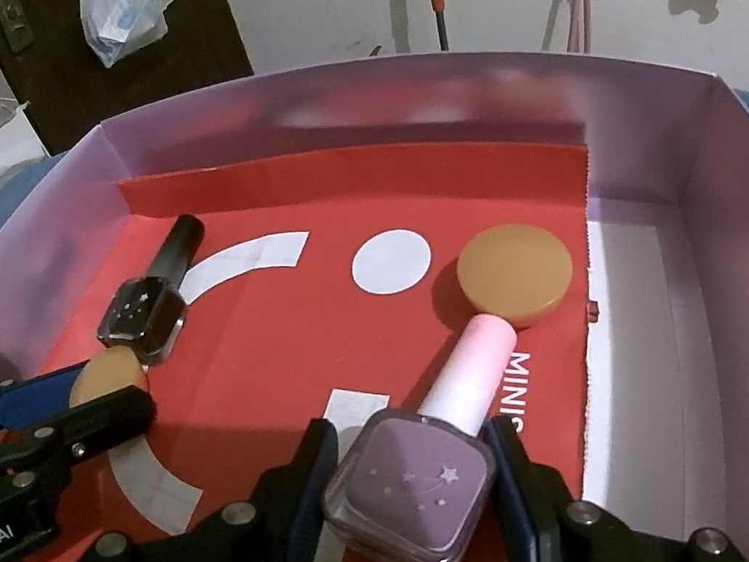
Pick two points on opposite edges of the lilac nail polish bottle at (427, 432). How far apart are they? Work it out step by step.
True span ≈ 3.0 cm
Edge pixels: (386, 409), (494, 471)
Span in pixels = √((494 - 386)² + (471 - 409)²) = 125 px
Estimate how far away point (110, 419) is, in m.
0.125
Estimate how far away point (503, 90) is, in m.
0.153
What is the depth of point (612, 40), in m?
0.979
